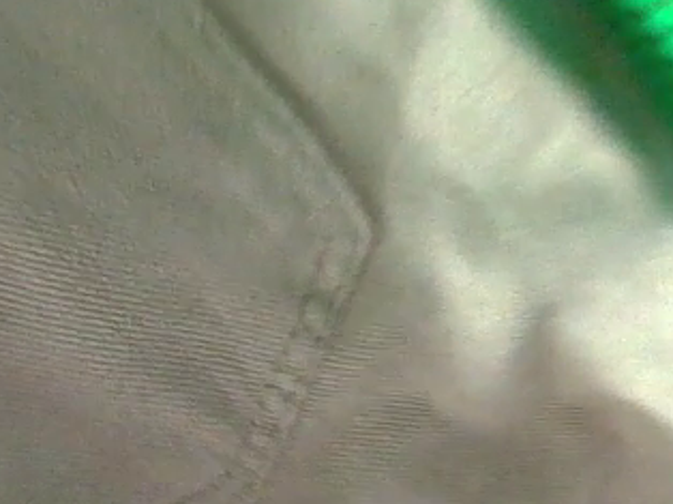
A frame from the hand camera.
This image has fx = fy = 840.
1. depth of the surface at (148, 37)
Looks like 16.4 centimeters.
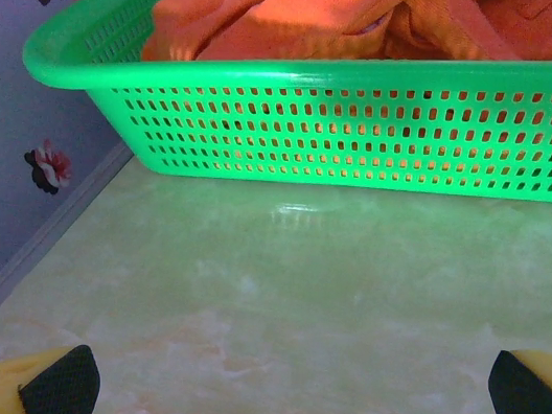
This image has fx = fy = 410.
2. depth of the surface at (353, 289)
Looks like 20.4 centimeters.
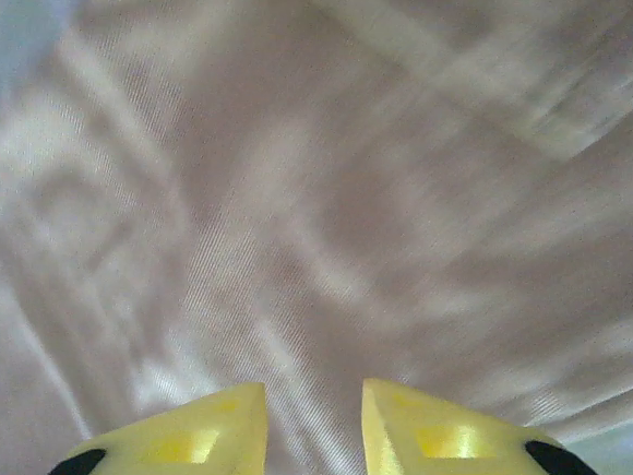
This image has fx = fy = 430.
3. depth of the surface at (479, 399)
Looks like 16.4 centimeters.
